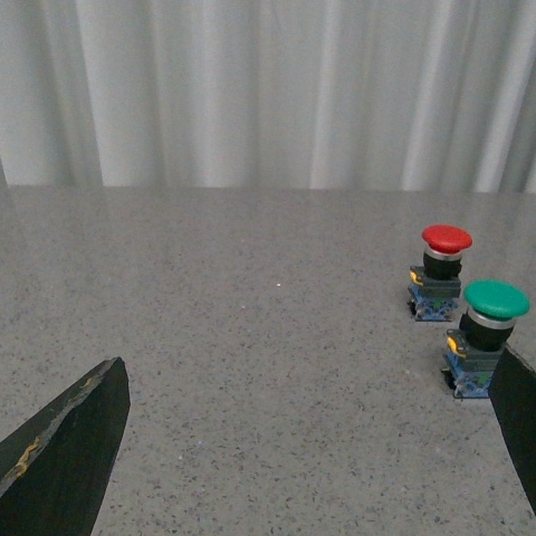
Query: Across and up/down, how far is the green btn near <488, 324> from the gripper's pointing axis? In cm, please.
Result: right: 13.1 centimetres; down: 9.4 centimetres
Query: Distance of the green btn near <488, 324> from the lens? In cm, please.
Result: 27.3 centimetres
